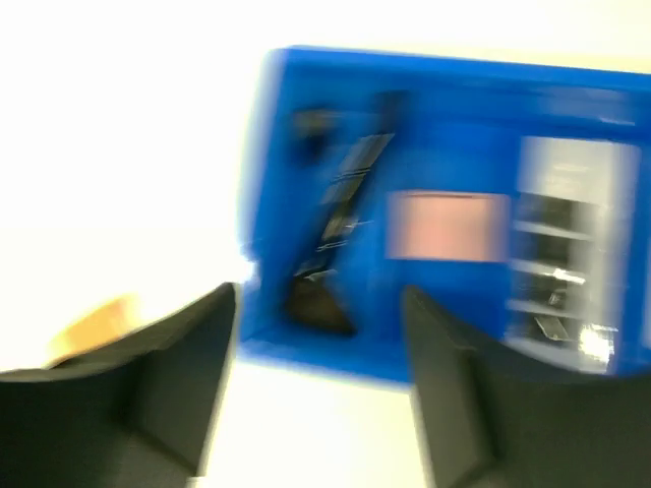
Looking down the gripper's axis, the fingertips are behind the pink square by 126 mm.
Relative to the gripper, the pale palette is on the right.
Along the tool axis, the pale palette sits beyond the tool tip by 101 mm.
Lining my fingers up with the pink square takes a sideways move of 92 mm to the right.
